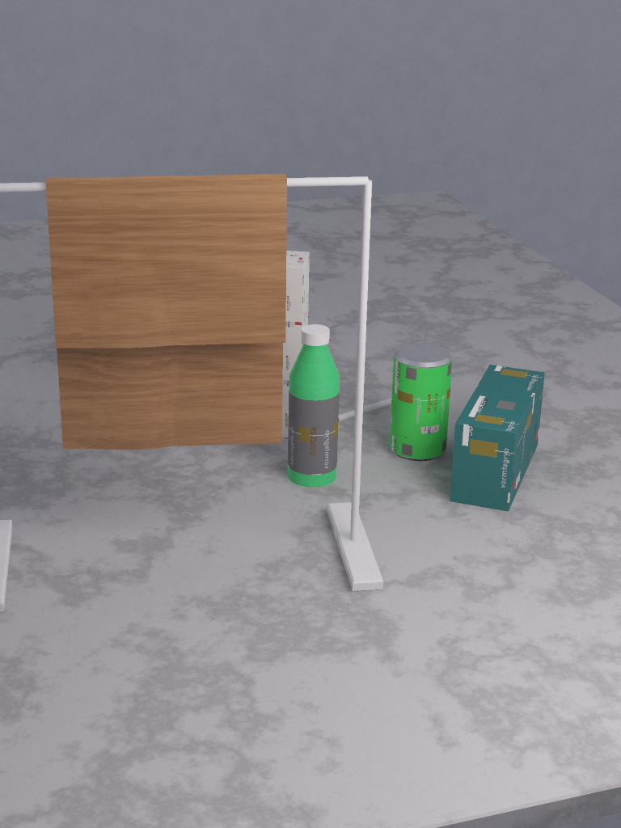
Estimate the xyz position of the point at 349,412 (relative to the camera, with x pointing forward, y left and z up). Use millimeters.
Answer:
(1685, -48, 1)

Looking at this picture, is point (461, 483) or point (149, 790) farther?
point (461, 483)

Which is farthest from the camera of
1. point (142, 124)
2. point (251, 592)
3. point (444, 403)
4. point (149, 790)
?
point (142, 124)

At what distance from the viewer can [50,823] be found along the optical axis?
3.369ft

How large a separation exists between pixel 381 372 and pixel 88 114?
90.14 inches

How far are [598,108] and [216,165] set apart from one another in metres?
1.113

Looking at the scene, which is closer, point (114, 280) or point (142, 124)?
point (114, 280)

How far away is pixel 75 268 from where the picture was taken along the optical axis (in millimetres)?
1231

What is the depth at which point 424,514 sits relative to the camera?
1471 mm

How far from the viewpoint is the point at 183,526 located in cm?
143.7

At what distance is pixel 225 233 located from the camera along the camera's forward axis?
1236 mm

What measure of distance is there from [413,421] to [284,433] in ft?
0.534

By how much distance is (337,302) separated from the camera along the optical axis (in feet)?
6.773

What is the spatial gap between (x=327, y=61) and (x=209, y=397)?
2.722 meters

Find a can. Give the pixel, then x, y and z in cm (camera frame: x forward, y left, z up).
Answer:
[420,401], at (155.1, -12.3, 1.4)

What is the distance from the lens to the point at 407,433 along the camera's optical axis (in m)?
1.572

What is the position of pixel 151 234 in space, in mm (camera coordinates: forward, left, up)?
(1226, 141, 159)

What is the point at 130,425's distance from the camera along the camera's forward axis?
1.317 m
